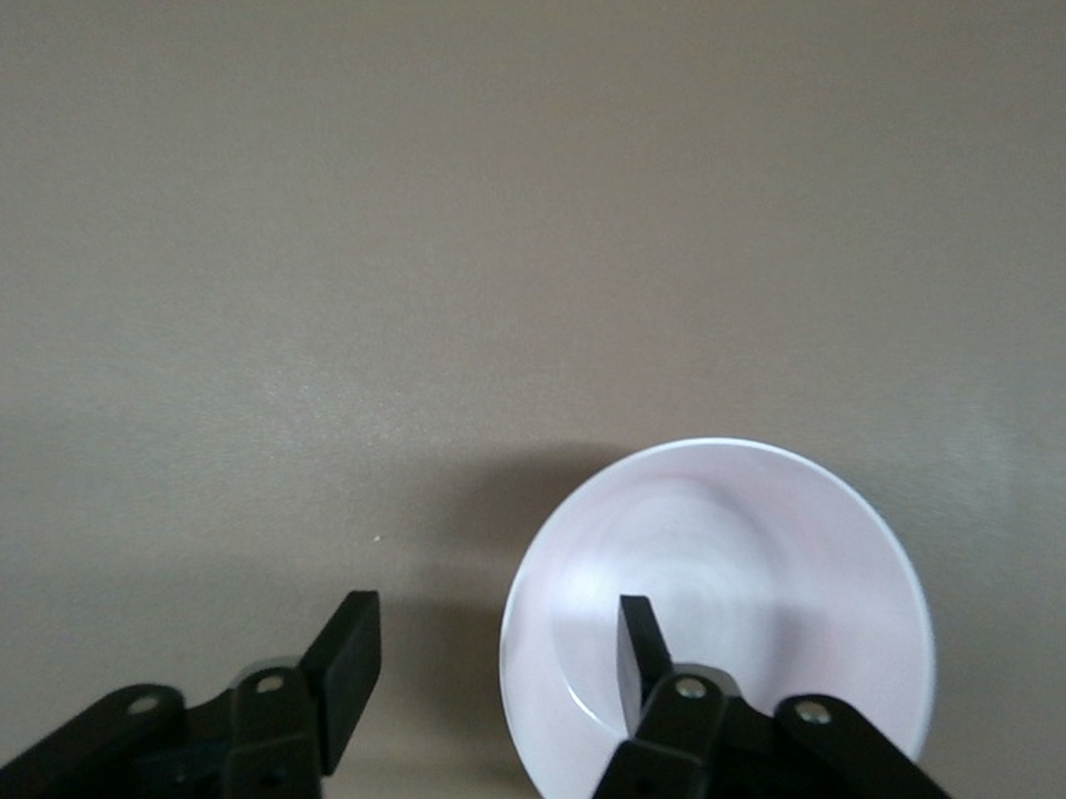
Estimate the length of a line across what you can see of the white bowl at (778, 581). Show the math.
Physical span ≈ 11.9 cm
Opposite edges: (502, 636), (918, 583)
Apparent span = sqrt((918 - 502)^2 + (636 - 583)^2) = 419 px
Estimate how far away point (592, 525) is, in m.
0.201
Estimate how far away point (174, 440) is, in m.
0.210
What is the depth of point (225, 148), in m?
0.222
